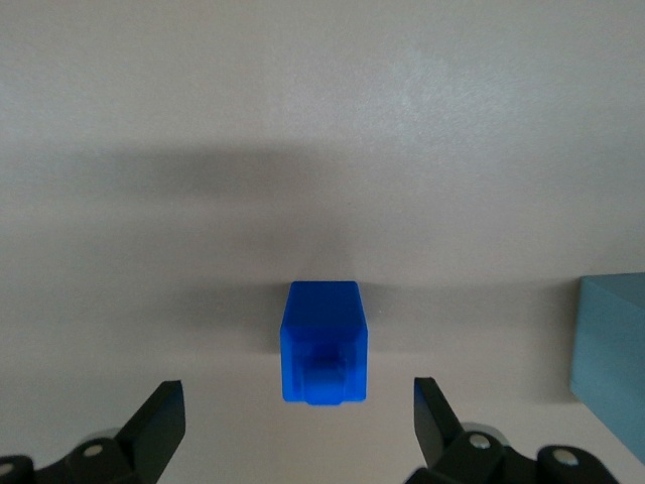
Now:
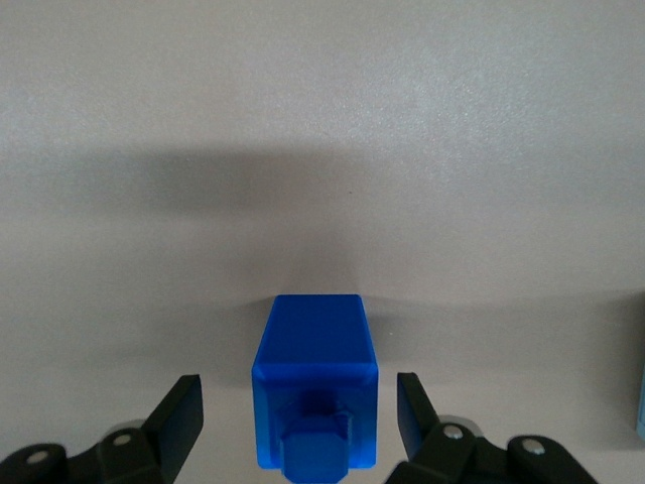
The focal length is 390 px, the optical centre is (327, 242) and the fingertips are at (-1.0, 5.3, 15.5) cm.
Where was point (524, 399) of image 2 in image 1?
[481, 364]
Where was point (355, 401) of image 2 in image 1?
[351, 351]
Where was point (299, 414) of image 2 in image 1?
[314, 360]
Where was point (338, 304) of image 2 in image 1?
[339, 287]
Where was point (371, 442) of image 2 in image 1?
[361, 381]
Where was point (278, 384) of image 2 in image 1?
[299, 339]
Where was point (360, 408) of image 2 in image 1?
[354, 358]
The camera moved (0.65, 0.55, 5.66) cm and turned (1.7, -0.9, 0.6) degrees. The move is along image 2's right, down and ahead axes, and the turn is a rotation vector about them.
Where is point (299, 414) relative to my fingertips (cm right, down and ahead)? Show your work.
Match in image 1: (314, 360)
Lens distortion: small
With the camera's turn undone = (314, 360) rotated by (-1.7, 0.9, -0.6) degrees = (321, 373)
Shift in y = 373 - 414 = -41 px
Pixels from centre = 373 - 242 = 131 px
Depth = (focal length * move down - pixels from centre * move ahead) / shift = (390 * 0.55 - 131 * 5.66) / (-41) = (214.5 - 741.46) / (-41) = -526.96 / (-41) = 12.9 cm
Right of the camera = (x - centre x) * depth / focal length = (299 - 327) * 12.9 / 390 = -0.9 cm
Down from the camera = (y - centre y) * depth / focal length = (414 - 242) * 12.9 / 390 = 5.7 cm
From the fingertips = (right, down, depth) - fingertips = (-0.9, 5.7, 12.9) - (-1.0, 5.3, 15.5) = (0.1, 0.4, -2.6) cm
Would the fingertips close on that exact spot? maybe
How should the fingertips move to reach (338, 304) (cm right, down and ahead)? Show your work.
Match in image 1: (339, 287)
Lens distortion: small
With the camera's turn undone = (339, 287) rotated by (-1.7, 0.9, -0.6) degrees = (346, 299)
Shift in x = 346 - 338 = 8 px, too small to triangulate
Depth: about 19.3 cm
Right of the camera = (x - centre x) * depth / focal length = (338 - 327) * 19.3 / 390 = 0.5 cm
Down from the camera = (y - centre y) * depth / focal length = (304 - 242) * 19.3 / 390 = 3.1 cm
From the fingertips = (right, down, depth) - fingertips = (0.5, 3.1, 19.3) - (-1.0, 5.3, 15.5) = (1.5, -2.2, 3.8) cm
Would the fingertips close on that exact spot? no
